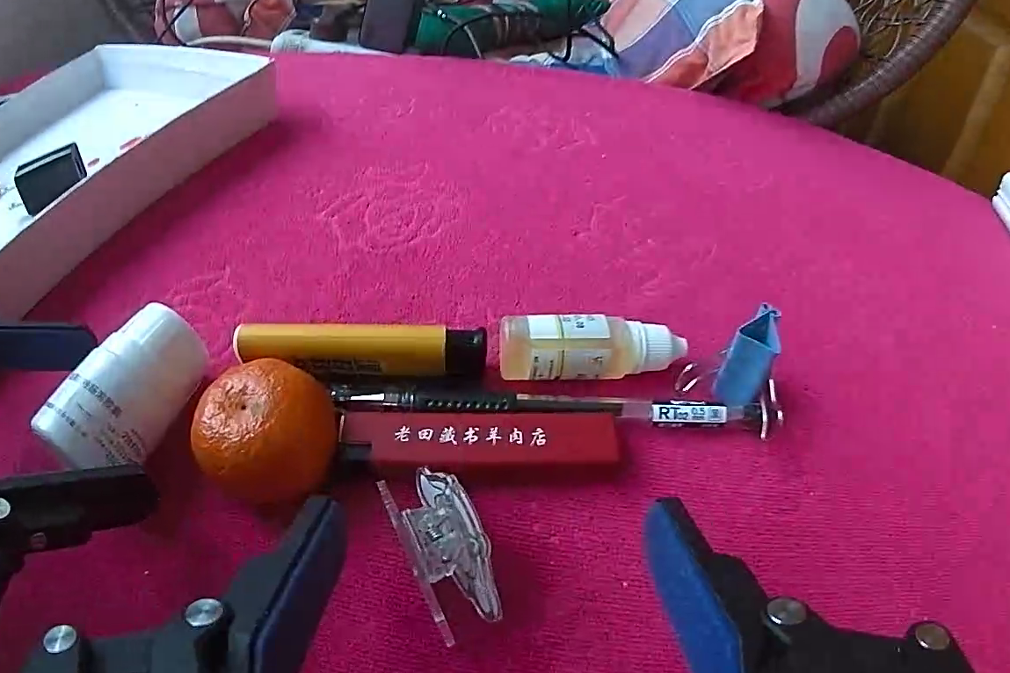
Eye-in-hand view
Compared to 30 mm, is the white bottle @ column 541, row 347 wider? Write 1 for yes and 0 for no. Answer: 0
